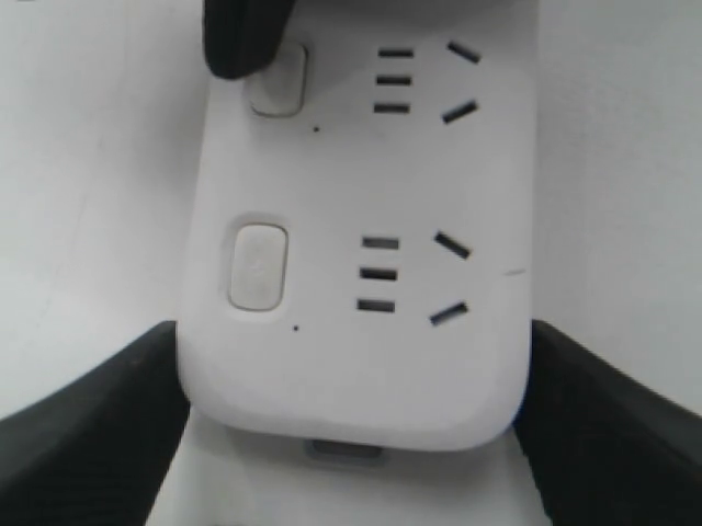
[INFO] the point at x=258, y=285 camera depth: 10.8 cm.
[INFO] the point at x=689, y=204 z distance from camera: 13.3 cm.
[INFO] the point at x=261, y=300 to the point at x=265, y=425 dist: 2.4 cm.
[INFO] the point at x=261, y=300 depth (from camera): 10.7 cm.
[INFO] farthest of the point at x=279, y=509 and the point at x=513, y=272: The point at x=279, y=509.
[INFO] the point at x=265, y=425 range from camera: 10.3 cm.
